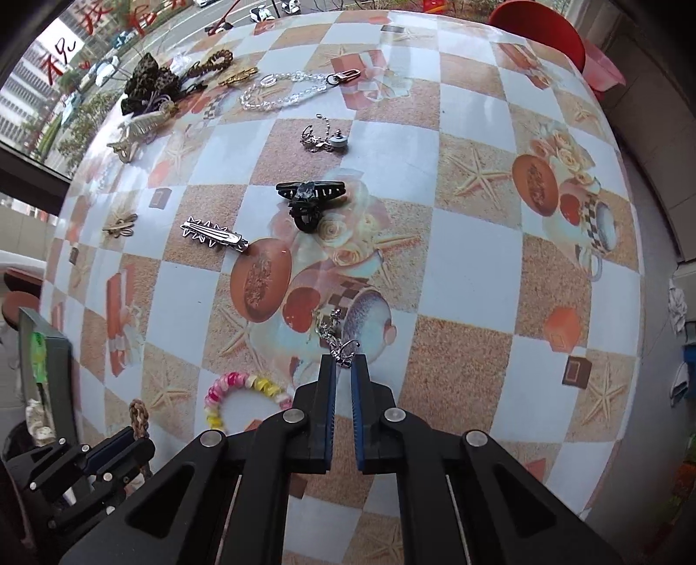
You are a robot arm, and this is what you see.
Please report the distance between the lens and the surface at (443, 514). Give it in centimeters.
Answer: Roughly 3.8 centimeters from the viewpoint.
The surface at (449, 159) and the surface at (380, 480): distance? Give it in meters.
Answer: approx 0.211 meters
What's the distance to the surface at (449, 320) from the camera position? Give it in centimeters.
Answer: 14.1 centimeters from the camera.
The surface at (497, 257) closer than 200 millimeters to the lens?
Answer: yes
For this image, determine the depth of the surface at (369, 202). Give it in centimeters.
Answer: 15.7 centimeters, roughly.
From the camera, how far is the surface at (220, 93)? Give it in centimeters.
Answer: Around 19.8 centimeters.
